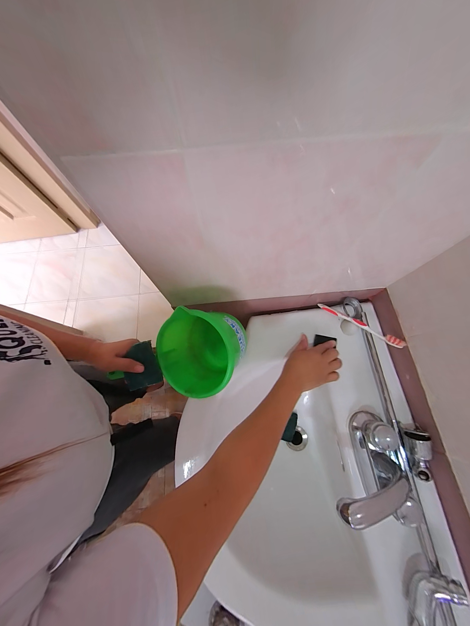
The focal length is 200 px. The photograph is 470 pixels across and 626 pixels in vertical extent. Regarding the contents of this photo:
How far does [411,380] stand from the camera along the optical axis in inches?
15.81

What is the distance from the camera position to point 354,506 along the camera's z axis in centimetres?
26.8

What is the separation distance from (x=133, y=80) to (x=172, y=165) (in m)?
0.049

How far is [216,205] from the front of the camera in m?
0.200

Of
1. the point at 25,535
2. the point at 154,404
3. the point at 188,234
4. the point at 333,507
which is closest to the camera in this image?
the point at 25,535

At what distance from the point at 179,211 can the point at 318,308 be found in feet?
1.305

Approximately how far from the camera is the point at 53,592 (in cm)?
13.2

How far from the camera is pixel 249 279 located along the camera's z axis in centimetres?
34.8

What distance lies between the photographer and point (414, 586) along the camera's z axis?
0.325m

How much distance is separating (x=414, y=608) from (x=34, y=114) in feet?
2.351

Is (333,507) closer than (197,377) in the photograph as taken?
No

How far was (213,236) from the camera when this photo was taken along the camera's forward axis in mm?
238

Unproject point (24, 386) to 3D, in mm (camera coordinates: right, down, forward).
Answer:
(-203, 71, 197)

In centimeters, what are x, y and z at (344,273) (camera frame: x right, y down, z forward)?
(19.1, -6.8, 35.8)

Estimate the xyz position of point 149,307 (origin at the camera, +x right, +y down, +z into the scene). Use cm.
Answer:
(-56.2, -3.7, 133.9)

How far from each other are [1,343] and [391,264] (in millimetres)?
519

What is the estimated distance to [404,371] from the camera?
1.348ft

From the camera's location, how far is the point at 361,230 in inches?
9.90

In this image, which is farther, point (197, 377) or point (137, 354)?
point (197, 377)

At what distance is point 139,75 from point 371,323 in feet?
1.726

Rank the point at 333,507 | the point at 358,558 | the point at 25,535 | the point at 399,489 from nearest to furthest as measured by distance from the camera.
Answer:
the point at 25,535
the point at 399,489
the point at 358,558
the point at 333,507

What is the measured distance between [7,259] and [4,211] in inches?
13.18

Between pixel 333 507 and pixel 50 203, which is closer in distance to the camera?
pixel 333 507
